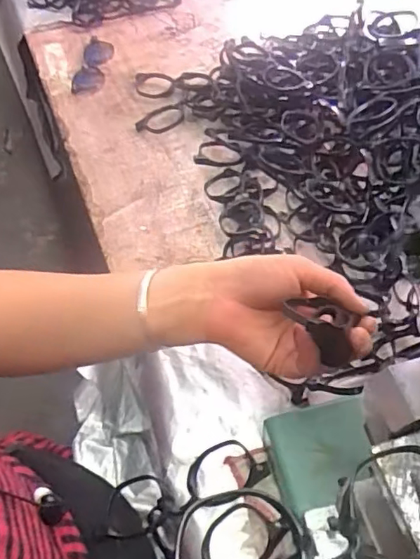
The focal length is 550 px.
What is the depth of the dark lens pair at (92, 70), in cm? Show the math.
Edge pixels: (97, 37), (75, 94)
Real size ≈ 9.6 cm
Size in pixels = √((97 − 75)² + (94 − 37)²) = 61 px
Depth = focal length × real size / size in pixels = 550 × 9.6 / 61 = 86.6 cm
